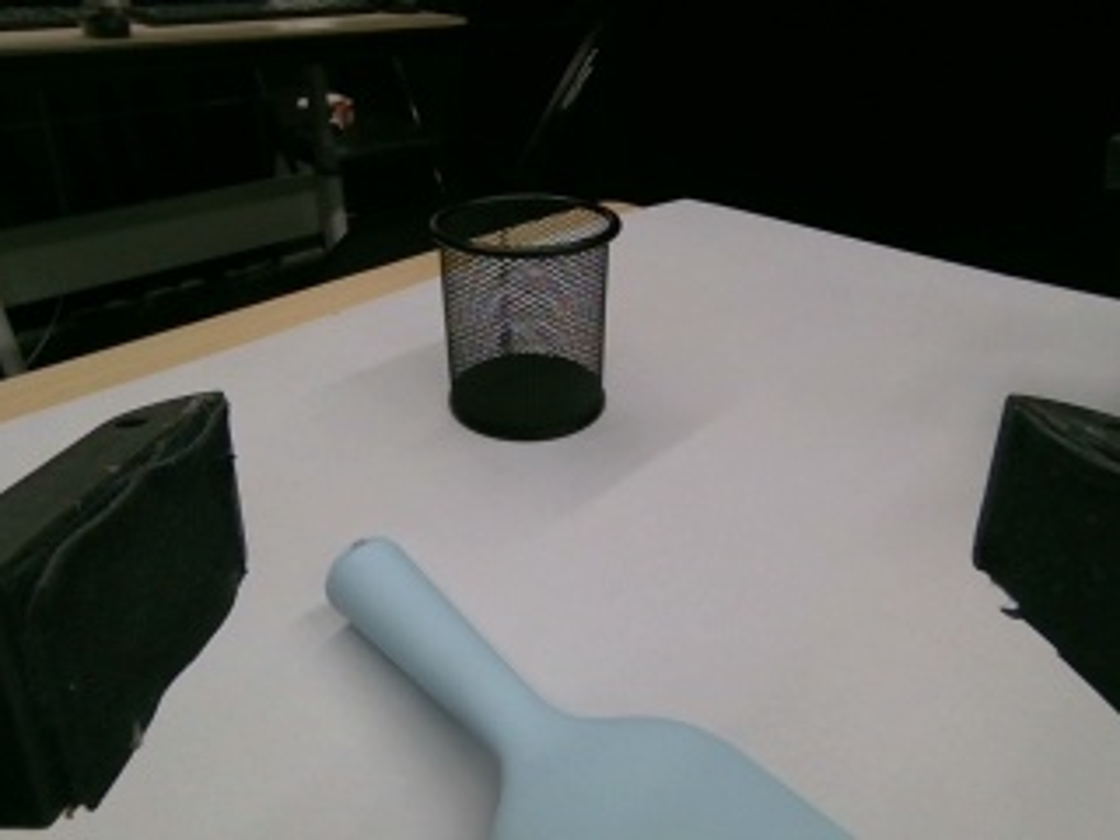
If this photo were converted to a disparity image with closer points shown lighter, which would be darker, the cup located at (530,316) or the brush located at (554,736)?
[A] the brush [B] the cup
[B]
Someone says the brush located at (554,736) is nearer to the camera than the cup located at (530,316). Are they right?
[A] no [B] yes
[B]
